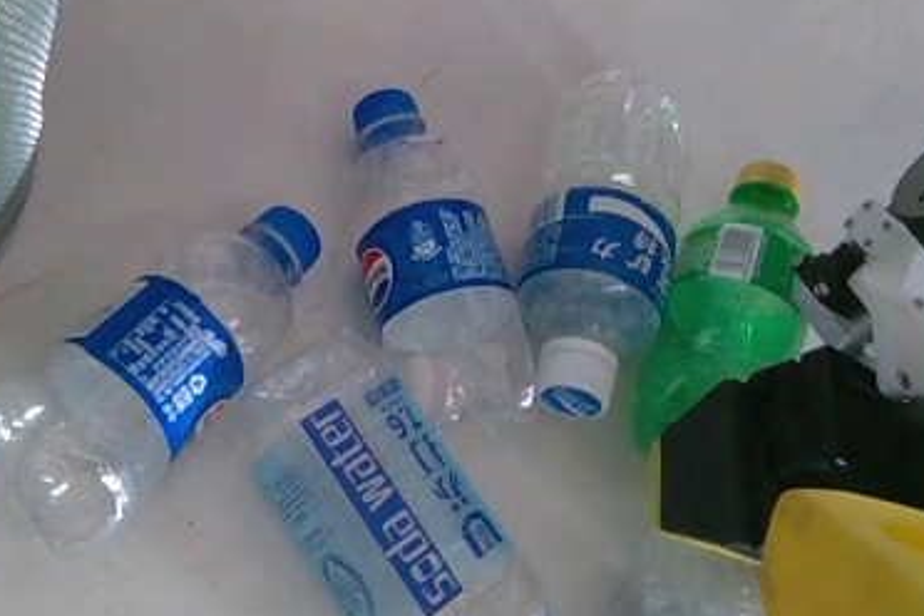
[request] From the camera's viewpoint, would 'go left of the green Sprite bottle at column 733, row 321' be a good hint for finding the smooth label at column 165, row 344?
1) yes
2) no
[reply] 1)
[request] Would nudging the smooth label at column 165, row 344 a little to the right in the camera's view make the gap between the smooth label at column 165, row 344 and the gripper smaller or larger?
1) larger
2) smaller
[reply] 2)
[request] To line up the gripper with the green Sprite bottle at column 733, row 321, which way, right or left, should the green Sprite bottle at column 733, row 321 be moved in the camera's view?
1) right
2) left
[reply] 2)
